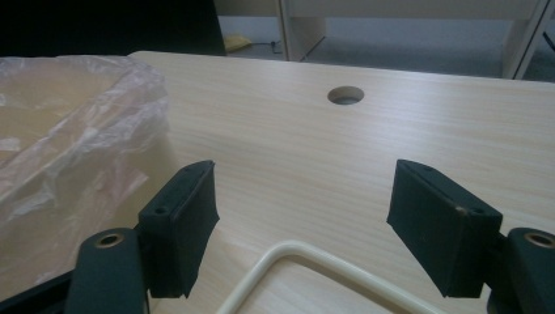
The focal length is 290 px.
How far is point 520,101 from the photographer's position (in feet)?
1.086

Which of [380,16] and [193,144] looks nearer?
[193,144]

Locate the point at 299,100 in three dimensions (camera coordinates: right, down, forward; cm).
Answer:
(3.1, -8.2, 40.7)

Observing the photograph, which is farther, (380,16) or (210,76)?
(380,16)

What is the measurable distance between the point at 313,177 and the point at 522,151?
0.676 ft

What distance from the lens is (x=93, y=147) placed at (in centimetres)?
14.5

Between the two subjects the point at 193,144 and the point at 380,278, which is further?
the point at 193,144

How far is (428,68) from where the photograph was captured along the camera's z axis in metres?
1.663

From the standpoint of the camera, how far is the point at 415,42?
6.292 ft

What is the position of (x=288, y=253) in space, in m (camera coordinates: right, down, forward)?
(0.010, 0.080, 0.237)

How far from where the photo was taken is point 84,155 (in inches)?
5.61

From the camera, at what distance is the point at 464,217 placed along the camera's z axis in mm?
67

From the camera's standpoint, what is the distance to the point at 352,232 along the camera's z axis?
0.797 ft

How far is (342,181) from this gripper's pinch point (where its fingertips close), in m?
0.182

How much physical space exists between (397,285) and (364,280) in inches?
0.91

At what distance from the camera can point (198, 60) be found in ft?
1.872

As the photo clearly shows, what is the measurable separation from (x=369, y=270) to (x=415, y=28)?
7.653 ft

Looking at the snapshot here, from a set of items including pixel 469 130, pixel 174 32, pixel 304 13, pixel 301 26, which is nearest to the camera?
pixel 469 130

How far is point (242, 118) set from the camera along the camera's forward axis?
39.4 centimetres

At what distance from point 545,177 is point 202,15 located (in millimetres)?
1524

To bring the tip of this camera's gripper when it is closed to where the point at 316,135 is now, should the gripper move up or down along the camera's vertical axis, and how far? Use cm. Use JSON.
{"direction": "up", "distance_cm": 3.3}

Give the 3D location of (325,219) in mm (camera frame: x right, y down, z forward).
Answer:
(43, 56, 256)

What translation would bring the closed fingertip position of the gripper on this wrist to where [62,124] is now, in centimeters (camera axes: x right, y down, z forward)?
(-11.1, -2.2, 2.2)

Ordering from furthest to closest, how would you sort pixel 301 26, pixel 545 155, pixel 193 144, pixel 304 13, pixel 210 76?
pixel 301 26 > pixel 304 13 > pixel 210 76 > pixel 193 144 > pixel 545 155

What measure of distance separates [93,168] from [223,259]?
135mm

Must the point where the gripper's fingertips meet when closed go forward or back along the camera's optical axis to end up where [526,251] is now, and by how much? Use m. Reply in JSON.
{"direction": "back", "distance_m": 0.054}

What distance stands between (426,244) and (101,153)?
154mm
